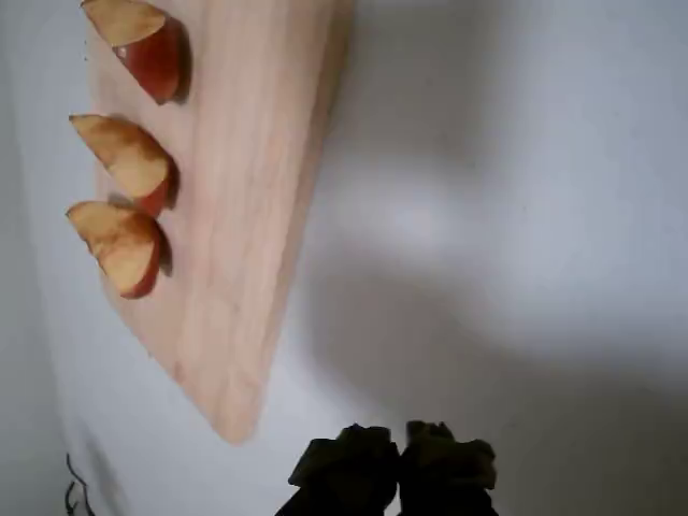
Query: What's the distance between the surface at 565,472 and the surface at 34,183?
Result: about 385 mm
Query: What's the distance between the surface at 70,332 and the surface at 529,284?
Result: about 393 mm
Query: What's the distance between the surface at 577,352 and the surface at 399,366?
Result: about 44 mm
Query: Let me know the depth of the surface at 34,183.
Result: about 308 mm
